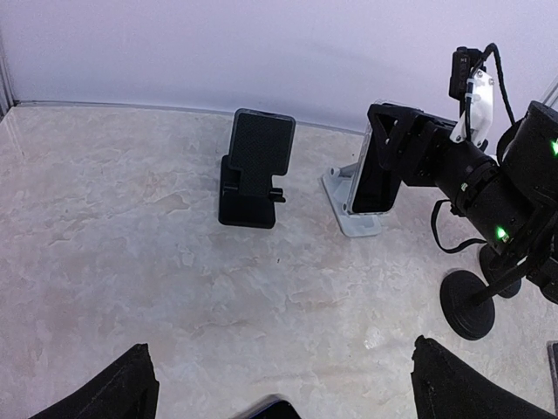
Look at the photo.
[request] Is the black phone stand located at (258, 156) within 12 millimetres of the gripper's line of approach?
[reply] no
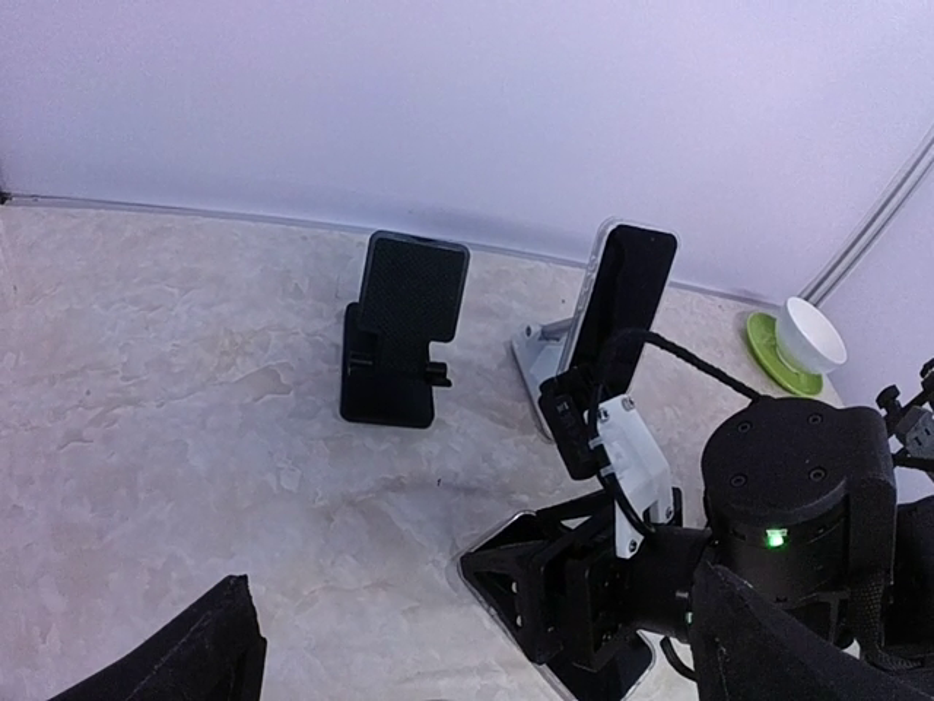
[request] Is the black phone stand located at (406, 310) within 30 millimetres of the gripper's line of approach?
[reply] no
